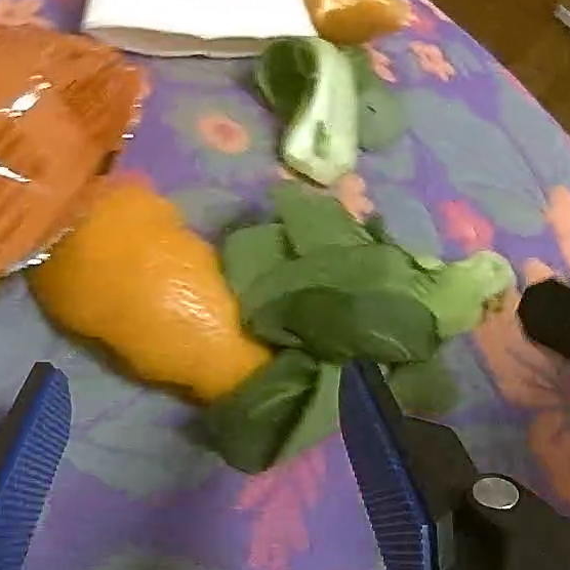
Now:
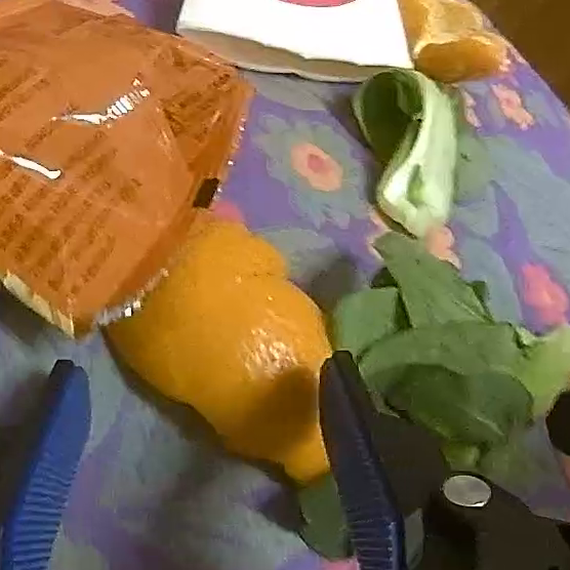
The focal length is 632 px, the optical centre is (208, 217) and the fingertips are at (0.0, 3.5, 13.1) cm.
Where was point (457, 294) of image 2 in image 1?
[344, 225]
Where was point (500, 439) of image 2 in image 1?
[409, 357]
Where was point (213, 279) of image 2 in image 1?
[114, 231]
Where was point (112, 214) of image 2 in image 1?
[23, 188]
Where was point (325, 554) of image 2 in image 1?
[245, 469]
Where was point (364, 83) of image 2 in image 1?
[265, 54]
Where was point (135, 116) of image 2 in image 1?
[41, 106]
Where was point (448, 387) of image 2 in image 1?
[338, 306]
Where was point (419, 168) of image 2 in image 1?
[322, 124]
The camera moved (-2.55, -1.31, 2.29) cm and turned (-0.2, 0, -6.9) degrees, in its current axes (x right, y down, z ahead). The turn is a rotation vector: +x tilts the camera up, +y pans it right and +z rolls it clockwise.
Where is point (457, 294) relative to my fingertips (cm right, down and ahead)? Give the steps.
Match in image 1: (344, 225)
Lens distortion: too large to triangulate
Depth ≈ 14.6 cm
Right of the camera ≈ 6.1 cm
Down from the camera ≈ 1.9 cm
From the fingertips = (right, down, depth) - fingertips = (6.1, 1.9, 14.6) - (0.0, 3.5, 13.1) = (6.1, -1.6, 1.5) cm
Would the fingertips close on that exact spot? no
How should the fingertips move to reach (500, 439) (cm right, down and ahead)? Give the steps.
Match in image 1: (409, 357)
Lens distortion: too large to triangulate
Depth ≈ 14.1 cm
Right of the camera ≈ 7.4 cm
Down from the camera ≈ 5.6 cm
From the fingertips = (right, down, depth) - fingertips = (7.4, 5.6, 14.1) - (0.0, 3.5, 13.1) = (7.4, 2.1, 1.0) cm
Would the fingertips close on that exact spot? no
